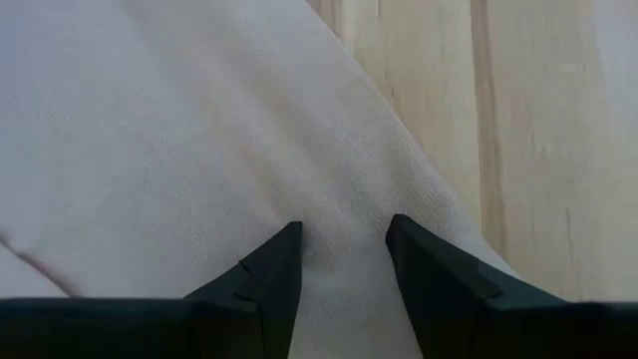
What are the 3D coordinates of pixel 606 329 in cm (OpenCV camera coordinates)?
(3.2, 1.7, 3.6)

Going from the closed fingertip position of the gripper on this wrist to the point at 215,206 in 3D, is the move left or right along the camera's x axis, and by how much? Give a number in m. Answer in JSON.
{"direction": "left", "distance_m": 0.046}

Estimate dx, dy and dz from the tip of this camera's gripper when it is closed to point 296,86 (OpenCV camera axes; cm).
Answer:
(-1.9, -5.3, 0.3)

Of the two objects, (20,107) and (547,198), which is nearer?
(547,198)

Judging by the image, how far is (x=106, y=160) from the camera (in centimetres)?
11.5

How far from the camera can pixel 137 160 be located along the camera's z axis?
0.114 meters

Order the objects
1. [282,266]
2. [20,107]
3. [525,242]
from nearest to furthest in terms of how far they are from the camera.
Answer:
1. [282,266]
2. [525,242]
3. [20,107]

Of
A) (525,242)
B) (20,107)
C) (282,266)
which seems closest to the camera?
(282,266)

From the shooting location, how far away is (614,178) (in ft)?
0.310

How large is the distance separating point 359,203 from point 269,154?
0.035 meters

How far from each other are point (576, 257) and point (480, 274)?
1.89 inches

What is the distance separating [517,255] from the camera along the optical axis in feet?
0.309

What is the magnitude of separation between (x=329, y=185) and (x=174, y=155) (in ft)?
0.180

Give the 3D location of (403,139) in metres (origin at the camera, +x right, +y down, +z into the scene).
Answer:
(0.027, -0.014, 0.106)

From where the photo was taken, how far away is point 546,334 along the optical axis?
0.044 meters

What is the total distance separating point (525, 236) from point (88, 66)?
0.527 feet

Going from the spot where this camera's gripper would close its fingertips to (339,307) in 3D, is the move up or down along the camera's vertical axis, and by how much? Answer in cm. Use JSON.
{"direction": "down", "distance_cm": 2.1}

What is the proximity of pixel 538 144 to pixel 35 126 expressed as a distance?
0.566ft

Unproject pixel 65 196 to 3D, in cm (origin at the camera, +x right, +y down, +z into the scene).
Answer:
(-9.2, 0.5, 11.4)

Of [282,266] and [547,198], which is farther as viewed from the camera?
[547,198]

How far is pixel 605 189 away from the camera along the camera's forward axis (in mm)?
94

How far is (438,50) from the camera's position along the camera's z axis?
108 millimetres

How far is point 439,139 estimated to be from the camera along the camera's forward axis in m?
0.104

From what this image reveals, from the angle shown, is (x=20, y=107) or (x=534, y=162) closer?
(x=534, y=162)

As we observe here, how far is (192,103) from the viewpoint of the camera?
0.375ft

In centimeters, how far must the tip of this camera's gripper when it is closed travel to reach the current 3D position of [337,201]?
1.4

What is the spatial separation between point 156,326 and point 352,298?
79mm
